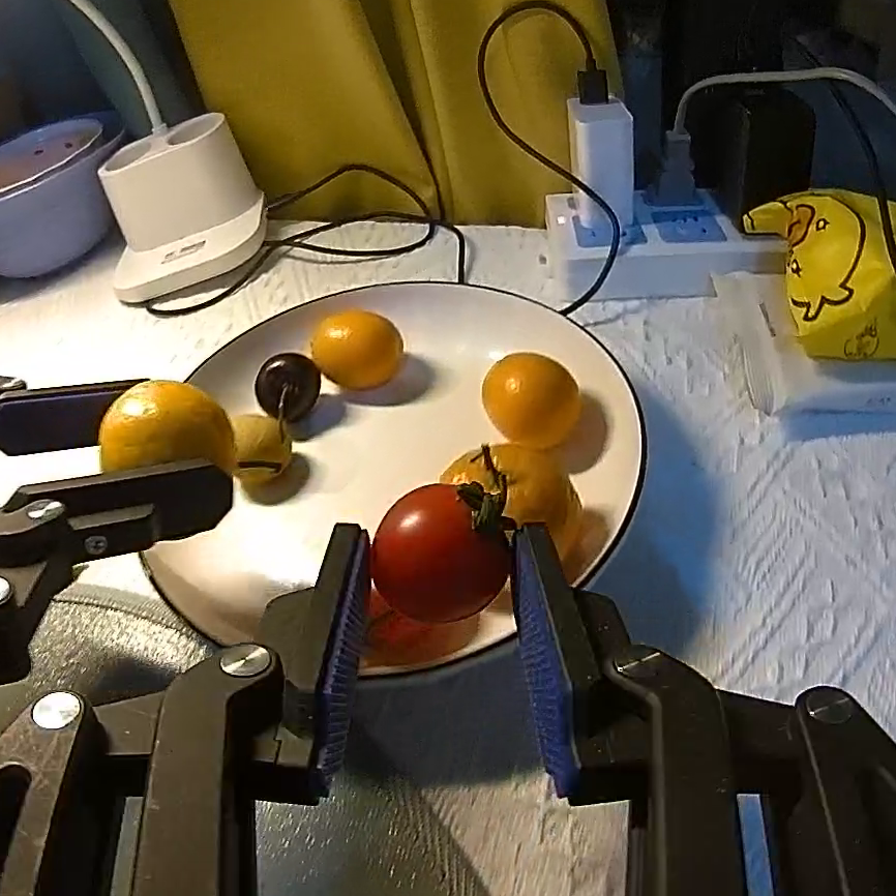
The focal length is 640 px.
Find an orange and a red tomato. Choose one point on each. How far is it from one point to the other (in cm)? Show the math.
Orange: pixel (530, 399), depth ≈ 21.3 cm
Red tomato: pixel (438, 567), depth ≈ 11.1 cm
Offset in the image plane ≈ 4.0 cm
Depth offset = 21.3 - 11.1 = 10.2 cm
Straight-line distance = √(offset in the image plane² + depth offset²) = √(4.0² + 10.2²) = 11.0 cm
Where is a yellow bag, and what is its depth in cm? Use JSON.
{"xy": [852, 310], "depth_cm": 20.2}
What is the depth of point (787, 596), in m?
0.17
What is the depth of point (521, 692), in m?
0.17
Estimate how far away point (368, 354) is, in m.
0.25
